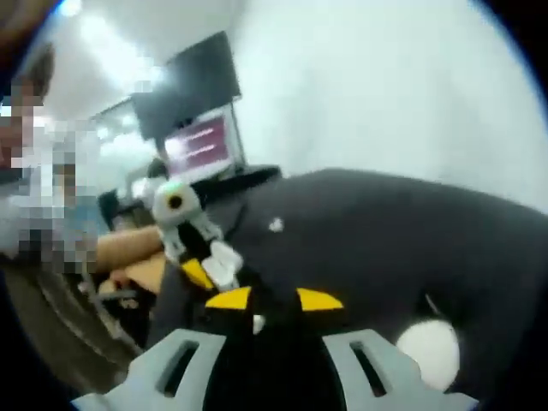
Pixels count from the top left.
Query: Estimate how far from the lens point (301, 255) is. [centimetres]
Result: ~23.6 centimetres
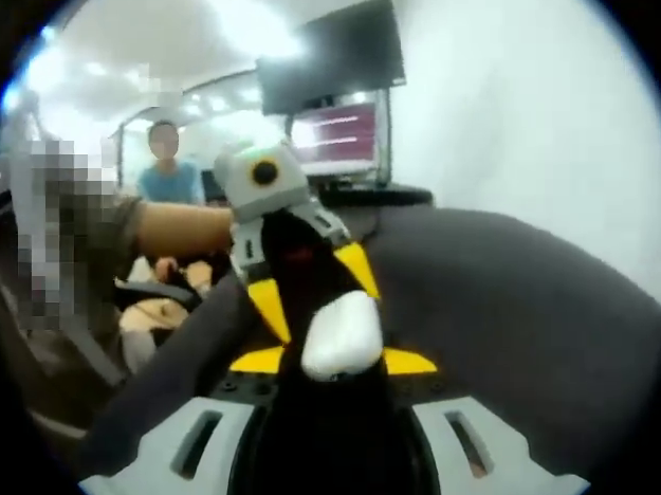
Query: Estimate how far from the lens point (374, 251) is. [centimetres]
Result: ~29.8 centimetres
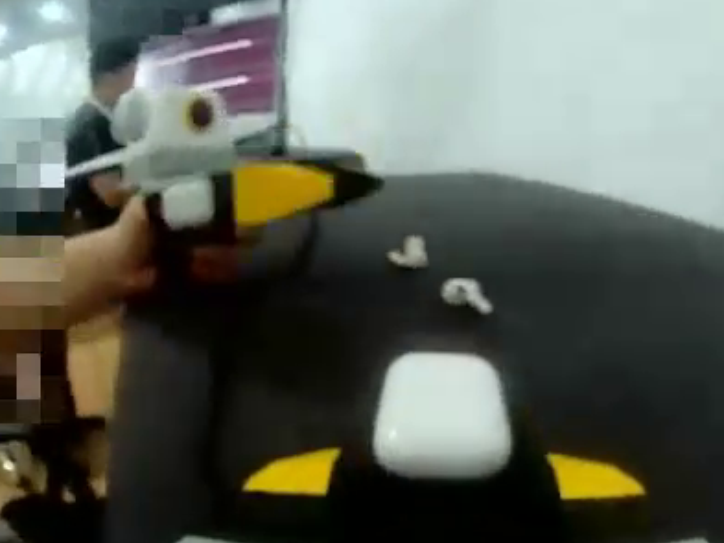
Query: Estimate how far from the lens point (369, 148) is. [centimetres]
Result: ~139.9 centimetres
